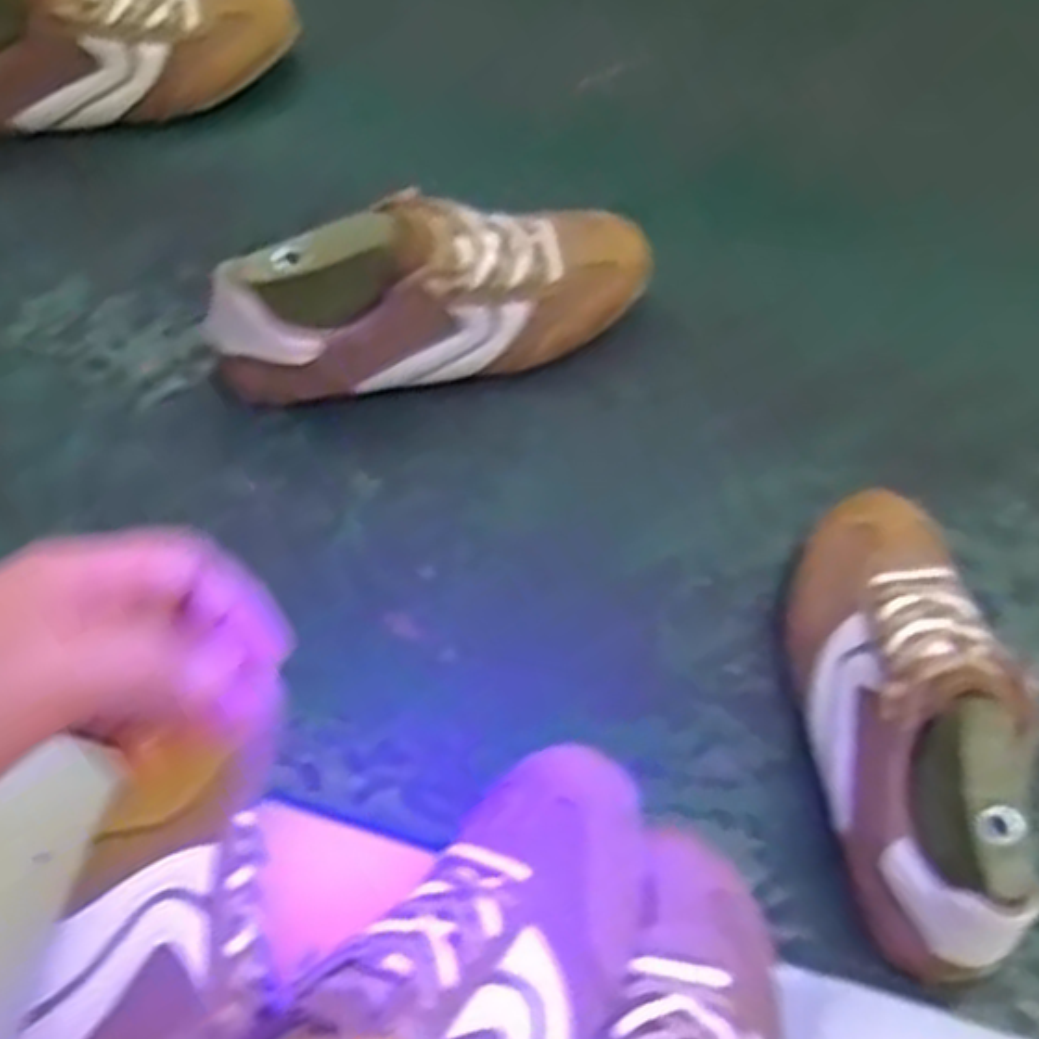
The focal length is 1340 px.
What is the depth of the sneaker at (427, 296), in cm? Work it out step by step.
Opposite edges: (205, 318), (651, 256)
True size across the line of sight ≈ 24.5 cm
Apparent size = √((651 − 205)² + (318 − 256)²) = 450 px
Distance = focal length × true size ÷ apparent size = 1340 × 24.5 ÷ 450 = 73.0 cm
